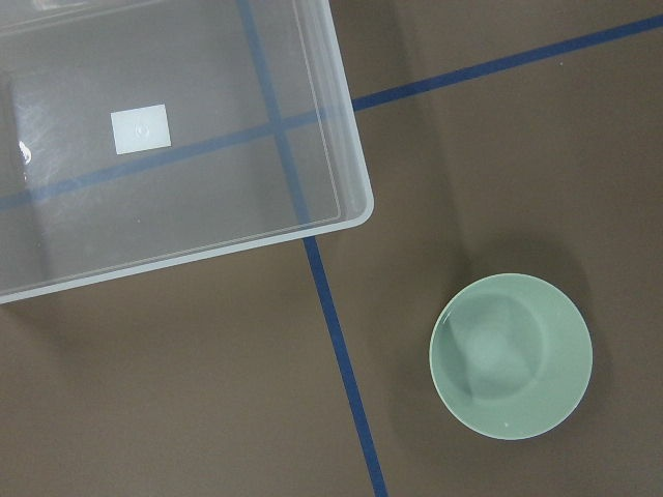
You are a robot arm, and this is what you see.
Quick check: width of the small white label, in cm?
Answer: 4.5 cm
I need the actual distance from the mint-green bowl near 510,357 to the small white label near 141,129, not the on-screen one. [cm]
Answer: 35.6 cm
